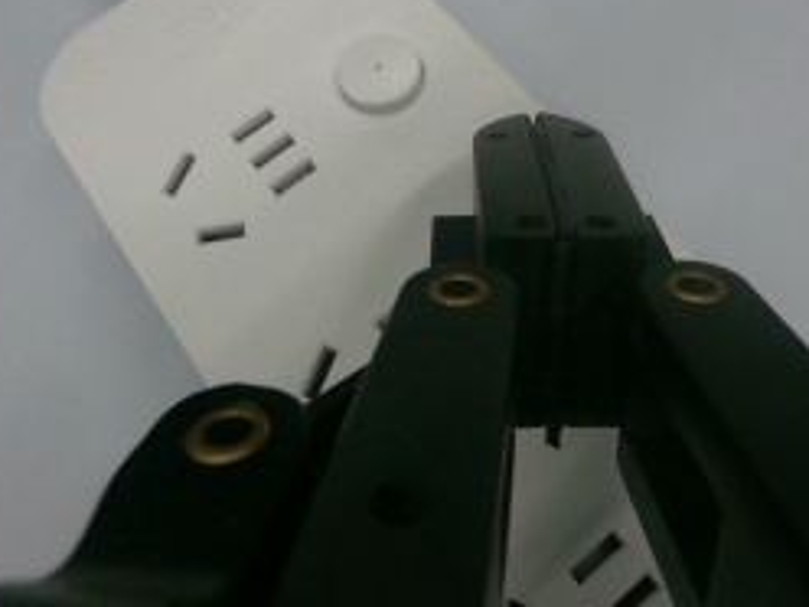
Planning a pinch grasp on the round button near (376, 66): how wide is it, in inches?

Probably around 0.6in.

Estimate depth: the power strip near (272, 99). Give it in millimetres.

Estimated at 121mm.

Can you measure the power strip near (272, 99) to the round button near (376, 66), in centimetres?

Around 1.9cm.

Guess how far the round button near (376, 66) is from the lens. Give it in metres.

0.120m from the camera.

